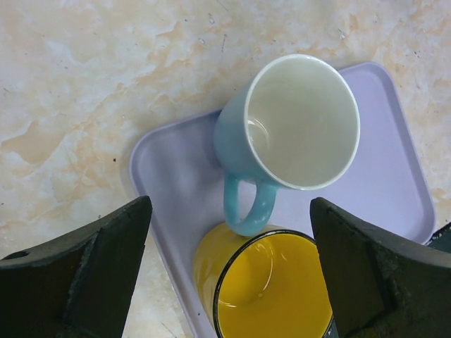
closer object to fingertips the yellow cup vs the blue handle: The blue handle
